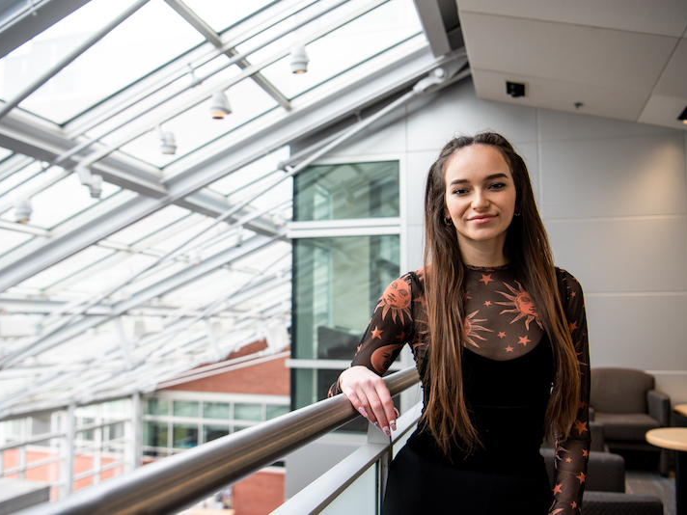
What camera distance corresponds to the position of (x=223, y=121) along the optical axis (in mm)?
6181

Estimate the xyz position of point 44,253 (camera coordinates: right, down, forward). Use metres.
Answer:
(-3.47, -0.05, 6.79)

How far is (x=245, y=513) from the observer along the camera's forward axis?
1715 centimetres

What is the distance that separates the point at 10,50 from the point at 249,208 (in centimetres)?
489

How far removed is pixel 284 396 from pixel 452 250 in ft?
56.4

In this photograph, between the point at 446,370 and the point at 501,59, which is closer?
the point at 446,370

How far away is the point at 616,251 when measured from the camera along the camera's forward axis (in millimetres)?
5895

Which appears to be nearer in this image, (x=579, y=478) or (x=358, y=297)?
(x=579, y=478)

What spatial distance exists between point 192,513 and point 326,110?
1271 centimetres

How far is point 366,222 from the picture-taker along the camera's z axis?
6441 mm

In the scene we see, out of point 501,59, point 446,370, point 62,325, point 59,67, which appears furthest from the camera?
point 62,325

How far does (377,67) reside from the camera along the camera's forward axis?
6.19 metres

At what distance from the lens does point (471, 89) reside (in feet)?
21.0

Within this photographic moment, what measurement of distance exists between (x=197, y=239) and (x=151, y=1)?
474cm

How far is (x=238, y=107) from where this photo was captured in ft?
20.0

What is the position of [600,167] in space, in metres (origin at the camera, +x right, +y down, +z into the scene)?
(2.71, -0.95, 5.99)

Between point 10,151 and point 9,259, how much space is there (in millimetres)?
2028

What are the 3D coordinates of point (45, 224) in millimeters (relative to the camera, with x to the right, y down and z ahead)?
(-3367, -377, 6617)

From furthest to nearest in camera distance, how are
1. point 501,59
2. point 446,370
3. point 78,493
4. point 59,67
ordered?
point 501,59
point 59,67
point 446,370
point 78,493

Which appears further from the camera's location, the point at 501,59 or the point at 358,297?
the point at 358,297

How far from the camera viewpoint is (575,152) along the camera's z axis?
19.9 ft

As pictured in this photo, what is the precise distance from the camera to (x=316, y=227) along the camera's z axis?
6.58 m

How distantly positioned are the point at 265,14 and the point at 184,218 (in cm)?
371
